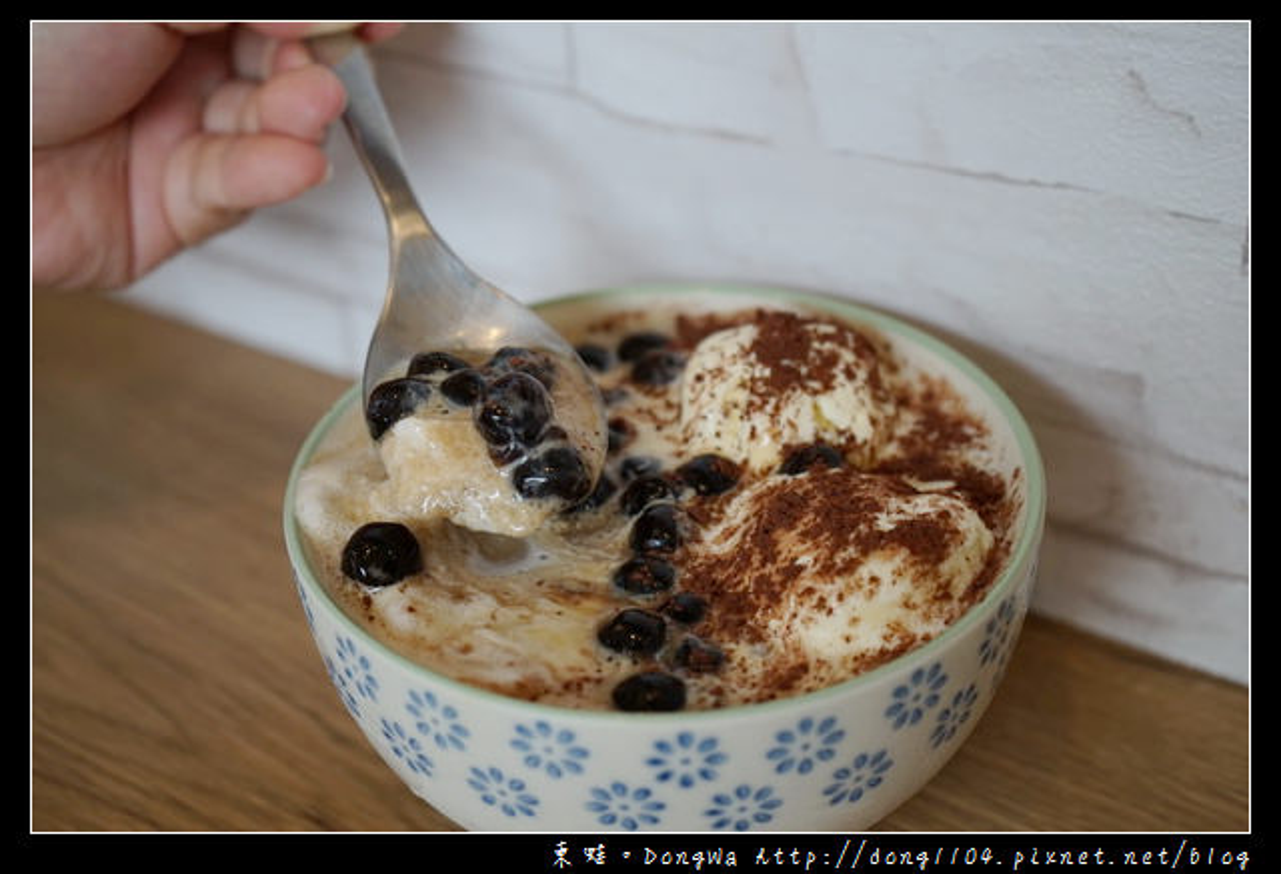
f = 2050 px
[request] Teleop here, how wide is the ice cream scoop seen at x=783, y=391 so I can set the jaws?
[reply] It's about 4.1 cm across.
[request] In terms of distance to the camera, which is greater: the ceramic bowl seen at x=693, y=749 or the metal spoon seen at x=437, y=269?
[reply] The metal spoon, by depth.
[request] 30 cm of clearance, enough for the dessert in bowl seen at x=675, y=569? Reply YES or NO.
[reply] YES
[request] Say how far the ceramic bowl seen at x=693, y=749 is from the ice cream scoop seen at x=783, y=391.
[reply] Roughly 9.3 cm.
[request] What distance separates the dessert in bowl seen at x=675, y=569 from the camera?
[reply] The dessert in bowl seen at x=675, y=569 sits about 39.9 cm away.
